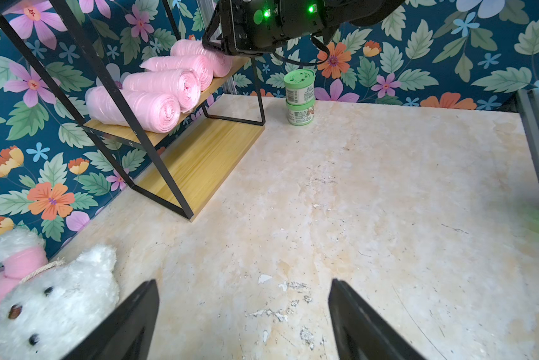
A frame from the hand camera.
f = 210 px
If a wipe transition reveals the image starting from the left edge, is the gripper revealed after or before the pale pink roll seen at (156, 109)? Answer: after
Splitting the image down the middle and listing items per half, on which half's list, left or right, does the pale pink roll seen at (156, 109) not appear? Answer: right
